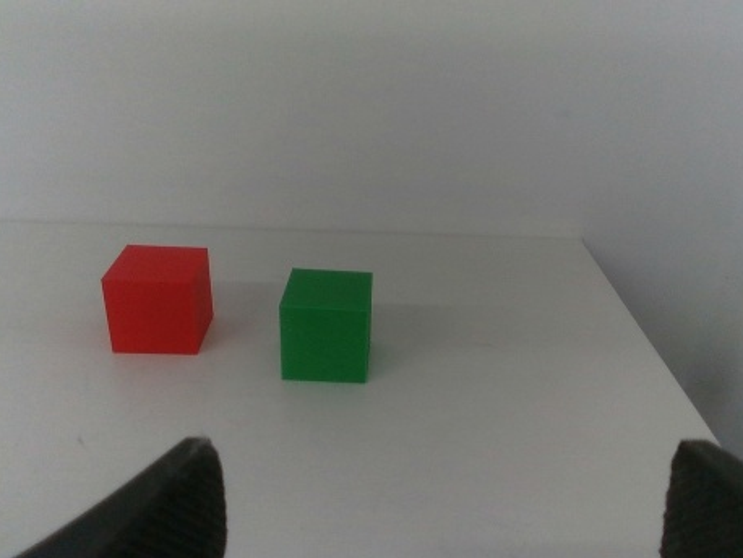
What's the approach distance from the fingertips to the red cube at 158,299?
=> 31.0 cm
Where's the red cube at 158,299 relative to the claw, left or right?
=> left
